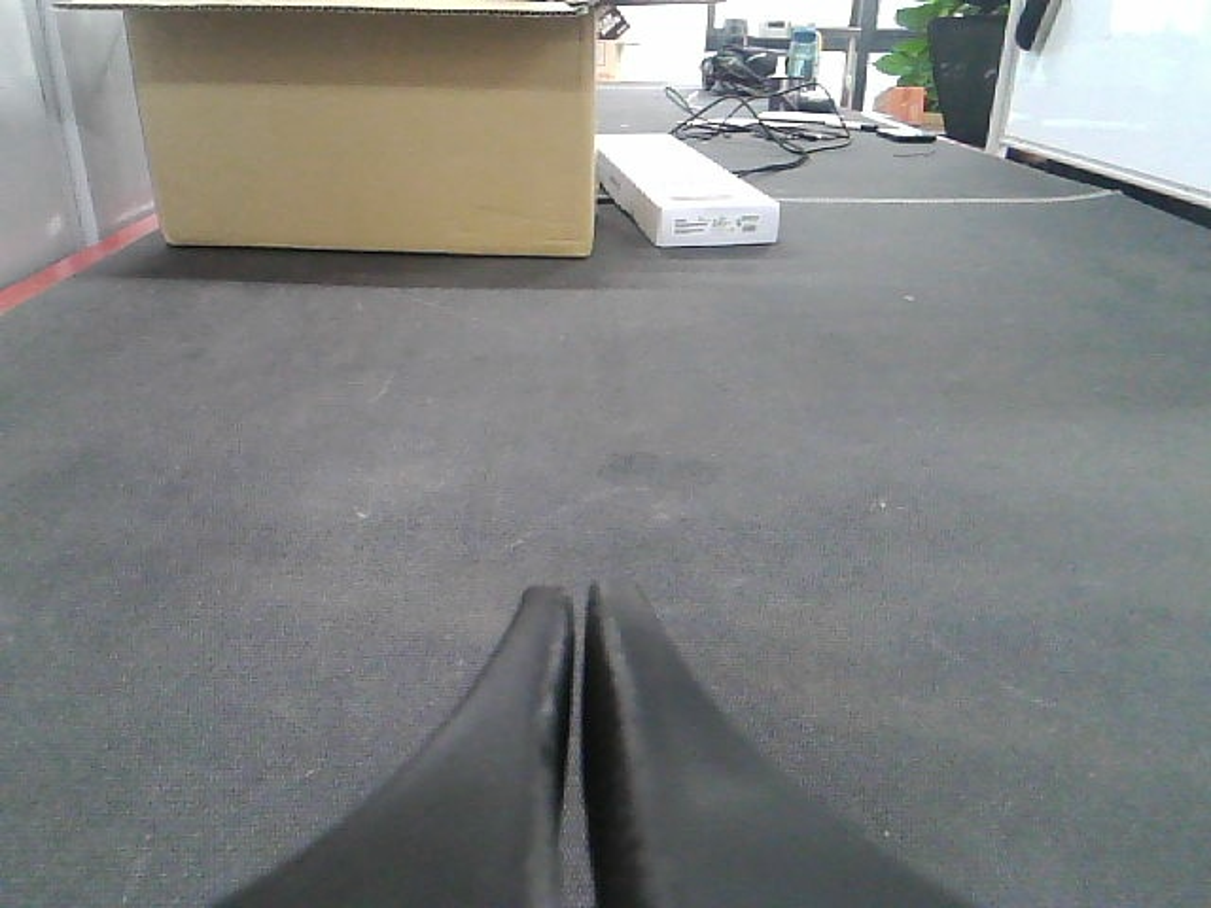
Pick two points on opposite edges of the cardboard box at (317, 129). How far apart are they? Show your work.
Actual size: about 45.1 cm
Edge pixels: (142, 129), (595, 129)
Size in pixels = 595 - 142 = 453 px
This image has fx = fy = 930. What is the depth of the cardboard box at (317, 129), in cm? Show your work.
Depth = focal length * actual size / size in pixels = 930 * 45.1 / 453 = 92.6 cm
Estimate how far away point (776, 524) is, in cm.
48.6
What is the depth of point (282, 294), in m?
0.858
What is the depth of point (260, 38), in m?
0.900
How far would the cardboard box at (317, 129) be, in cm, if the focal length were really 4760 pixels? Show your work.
Depth = focal length * actual size / size in pixels = 4760 * 45.1 / 453 = 473.9 cm
